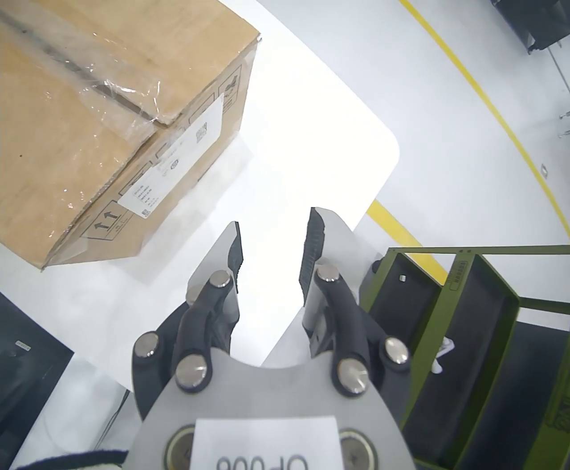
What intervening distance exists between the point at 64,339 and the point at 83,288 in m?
0.068

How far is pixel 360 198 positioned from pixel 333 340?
0.351 metres

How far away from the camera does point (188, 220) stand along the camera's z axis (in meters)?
0.306

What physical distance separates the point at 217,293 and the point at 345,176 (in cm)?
34.7

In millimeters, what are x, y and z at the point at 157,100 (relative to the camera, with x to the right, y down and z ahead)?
(-87, -92, 152)

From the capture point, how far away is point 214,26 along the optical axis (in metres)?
0.168

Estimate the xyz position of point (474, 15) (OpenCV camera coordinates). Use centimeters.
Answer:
(176.4, -188.3, 159.9)

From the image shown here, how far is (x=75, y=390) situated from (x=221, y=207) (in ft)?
1.963

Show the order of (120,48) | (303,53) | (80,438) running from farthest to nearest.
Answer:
(80,438)
(303,53)
(120,48)

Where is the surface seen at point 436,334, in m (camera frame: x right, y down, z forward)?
(0.479, 0.325, 0.609)

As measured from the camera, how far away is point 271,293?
0.326 m

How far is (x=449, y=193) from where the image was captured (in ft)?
4.272

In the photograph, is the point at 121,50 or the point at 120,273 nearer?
the point at 121,50

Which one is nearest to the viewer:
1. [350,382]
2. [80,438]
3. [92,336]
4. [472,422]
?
[350,382]

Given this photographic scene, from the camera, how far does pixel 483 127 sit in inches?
57.52

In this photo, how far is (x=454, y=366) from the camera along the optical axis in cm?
65.5

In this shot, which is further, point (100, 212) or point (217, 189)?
point (217, 189)

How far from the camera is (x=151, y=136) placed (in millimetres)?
151

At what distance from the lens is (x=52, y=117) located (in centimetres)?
13.3

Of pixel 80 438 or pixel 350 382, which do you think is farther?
pixel 80 438

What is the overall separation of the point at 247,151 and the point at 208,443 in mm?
338

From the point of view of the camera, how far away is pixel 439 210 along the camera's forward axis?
1265 millimetres

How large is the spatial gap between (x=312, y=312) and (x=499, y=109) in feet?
8.264
